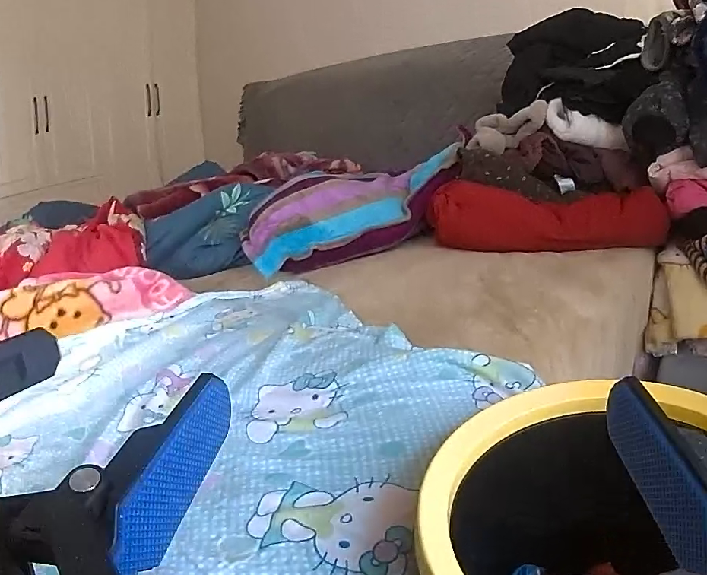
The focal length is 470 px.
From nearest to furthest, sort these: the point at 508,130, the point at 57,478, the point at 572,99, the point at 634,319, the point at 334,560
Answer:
the point at 334,560 → the point at 57,478 → the point at 634,319 → the point at 572,99 → the point at 508,130

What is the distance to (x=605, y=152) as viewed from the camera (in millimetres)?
907

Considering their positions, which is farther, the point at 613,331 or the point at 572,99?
the point at 572,99

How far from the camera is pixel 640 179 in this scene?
0.856m

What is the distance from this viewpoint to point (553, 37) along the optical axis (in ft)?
3.425

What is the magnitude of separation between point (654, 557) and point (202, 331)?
62.8 cm

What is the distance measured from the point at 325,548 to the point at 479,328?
1.243ft

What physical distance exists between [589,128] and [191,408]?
104.8 centimetres

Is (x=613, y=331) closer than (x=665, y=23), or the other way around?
(x=613, y=331)

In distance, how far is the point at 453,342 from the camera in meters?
0.549

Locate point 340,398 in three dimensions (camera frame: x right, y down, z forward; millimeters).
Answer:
(-14, 108, 451)

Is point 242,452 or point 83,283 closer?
point 242,452

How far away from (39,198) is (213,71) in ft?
4.718

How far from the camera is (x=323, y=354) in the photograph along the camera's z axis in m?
0.537

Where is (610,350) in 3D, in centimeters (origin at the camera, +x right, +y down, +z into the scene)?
(38.4, 10.2, 62.7)

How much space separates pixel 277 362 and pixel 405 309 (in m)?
0.232

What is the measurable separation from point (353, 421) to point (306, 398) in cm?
7.1

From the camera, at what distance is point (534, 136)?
3.119 ft

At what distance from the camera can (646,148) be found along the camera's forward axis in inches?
30.71

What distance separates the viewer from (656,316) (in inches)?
30.36

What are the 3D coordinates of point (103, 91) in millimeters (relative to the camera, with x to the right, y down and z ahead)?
(-1653, -1192, 2491)

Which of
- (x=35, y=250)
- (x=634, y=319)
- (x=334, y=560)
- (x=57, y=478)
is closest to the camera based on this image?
(x=334, y=560)

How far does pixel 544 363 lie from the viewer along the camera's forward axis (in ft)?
1.660
